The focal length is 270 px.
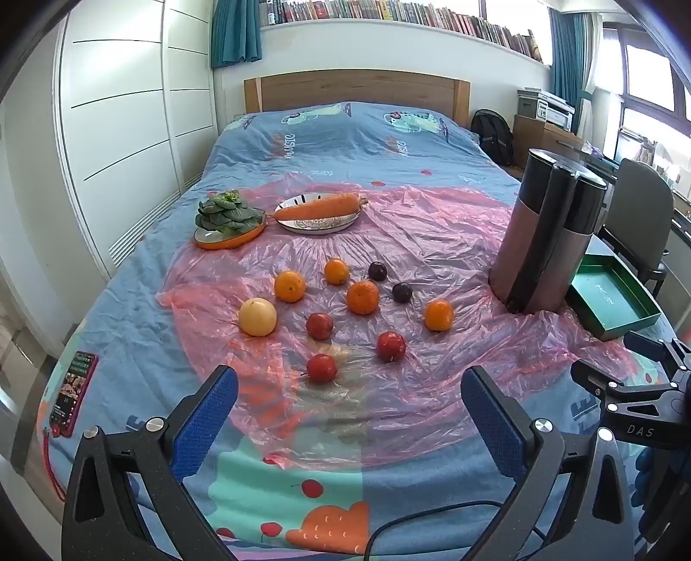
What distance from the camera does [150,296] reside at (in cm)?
37.9

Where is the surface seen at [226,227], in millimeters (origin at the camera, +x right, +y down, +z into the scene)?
(-258, -138, 516)

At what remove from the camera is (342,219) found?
54.5cm

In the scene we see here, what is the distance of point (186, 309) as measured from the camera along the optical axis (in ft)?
1.11

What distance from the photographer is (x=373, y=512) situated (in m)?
0.17

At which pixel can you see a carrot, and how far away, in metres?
(317, 212), 0.527 metres

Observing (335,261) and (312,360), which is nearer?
(312,360)

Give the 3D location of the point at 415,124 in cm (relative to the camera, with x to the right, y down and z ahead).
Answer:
(36.0, -88.0, 115.7)

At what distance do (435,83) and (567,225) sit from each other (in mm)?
1727

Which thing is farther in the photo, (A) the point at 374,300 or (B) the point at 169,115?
(B) the point at 169,115

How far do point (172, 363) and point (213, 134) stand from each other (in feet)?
6.08

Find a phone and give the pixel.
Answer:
(73, 393)

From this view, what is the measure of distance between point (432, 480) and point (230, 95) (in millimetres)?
2153

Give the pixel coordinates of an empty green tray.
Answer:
(613, 297)

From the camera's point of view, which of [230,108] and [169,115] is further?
[230,108]

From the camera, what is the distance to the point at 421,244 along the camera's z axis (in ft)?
1.50

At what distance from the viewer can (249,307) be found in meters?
0.32

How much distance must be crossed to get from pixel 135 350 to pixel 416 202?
653 mm

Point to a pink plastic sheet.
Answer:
(410, 241)

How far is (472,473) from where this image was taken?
0.598 feet

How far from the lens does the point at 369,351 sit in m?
0.30
